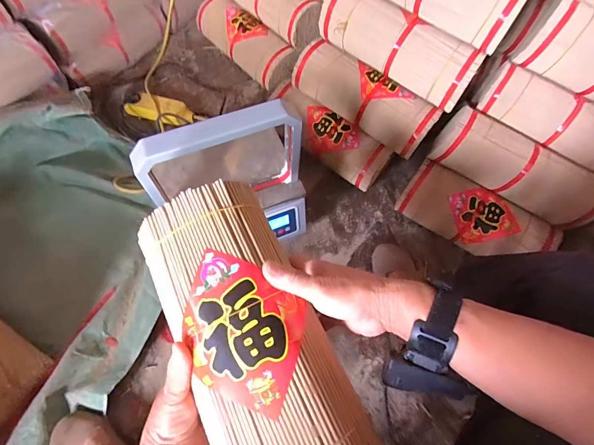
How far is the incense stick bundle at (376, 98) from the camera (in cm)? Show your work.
Edges: (299, 56), (424, 136)
Actual size ≈ 32.5 cm
Apparent size = √((424 - 299)² + (136 - 56)²) = 148 px
Focal length ≈ 340 px
Depth = focal length × actual size / apparent size = 340 × 32.5 / 148 = 74.7 cm
